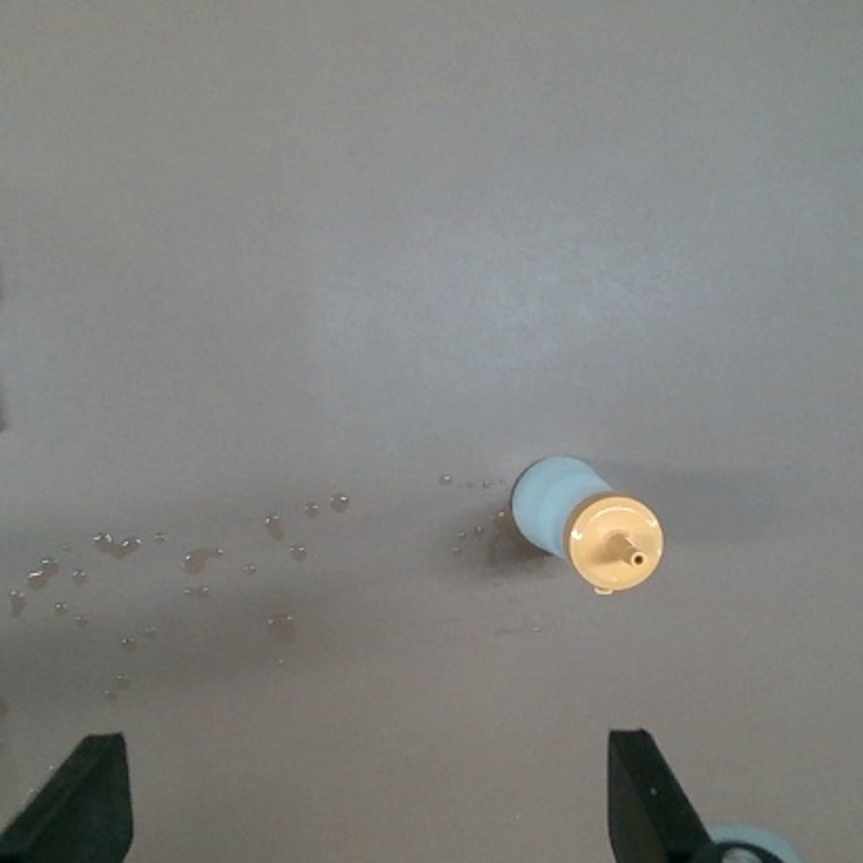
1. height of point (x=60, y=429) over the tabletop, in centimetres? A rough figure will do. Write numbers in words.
zero centimetres
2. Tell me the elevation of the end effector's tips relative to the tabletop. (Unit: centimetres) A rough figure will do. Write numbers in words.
forty-four centimetres
